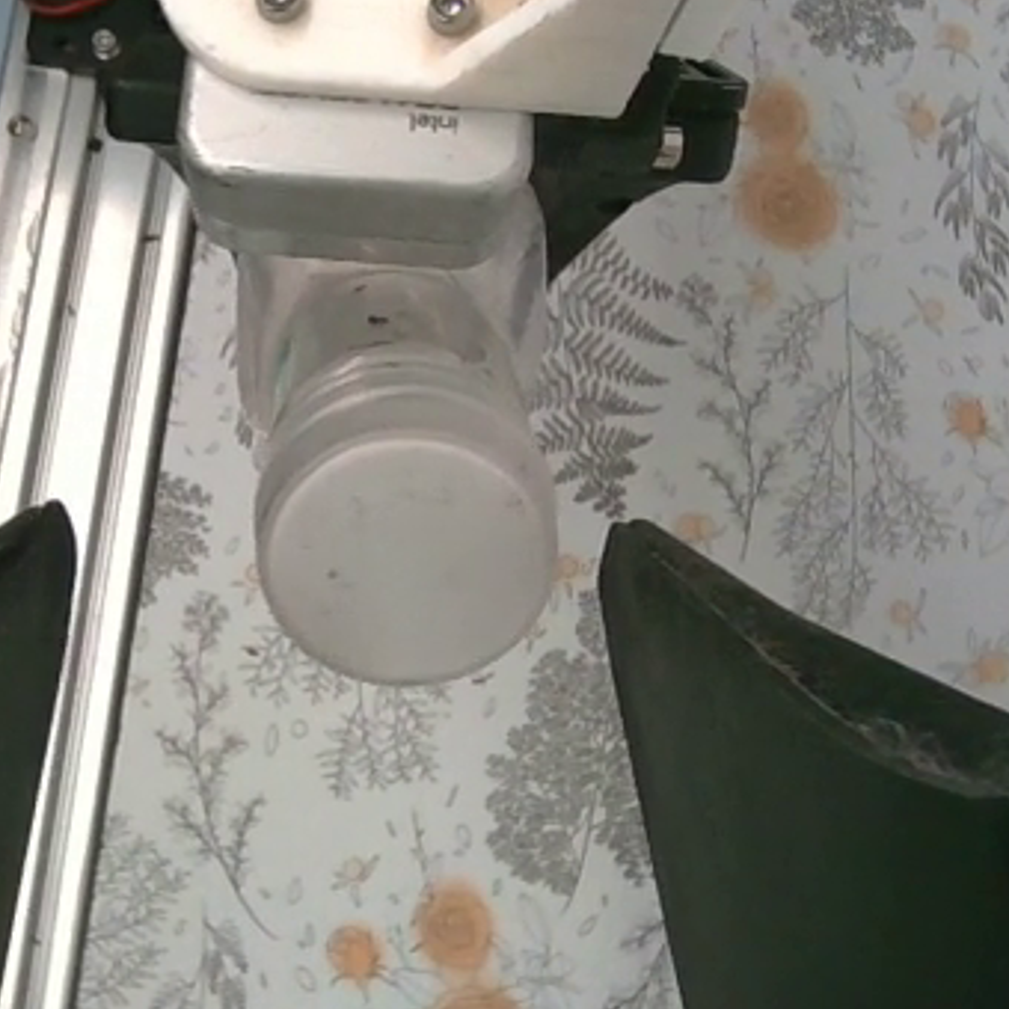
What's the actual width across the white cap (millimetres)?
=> approximately 38 mm
